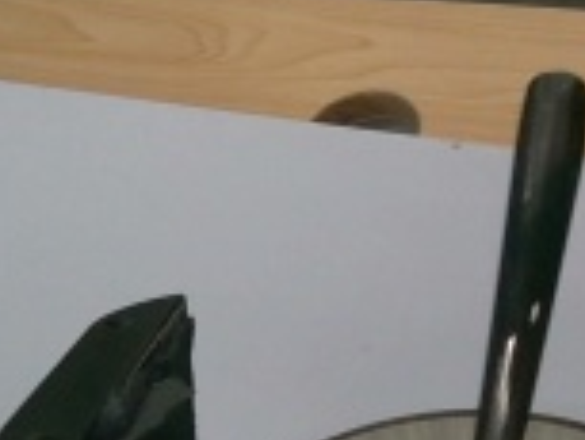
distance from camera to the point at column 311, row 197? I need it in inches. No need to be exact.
I'd say 12 in.
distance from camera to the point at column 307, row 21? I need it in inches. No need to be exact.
I'd say 16 in.
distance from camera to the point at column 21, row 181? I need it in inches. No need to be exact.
I'd say 14 in.
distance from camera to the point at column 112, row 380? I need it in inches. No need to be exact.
I'd say 3 in.
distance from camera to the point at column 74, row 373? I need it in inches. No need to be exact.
I'd say 3 in.
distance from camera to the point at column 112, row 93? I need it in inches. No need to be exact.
I'd say 16 in.
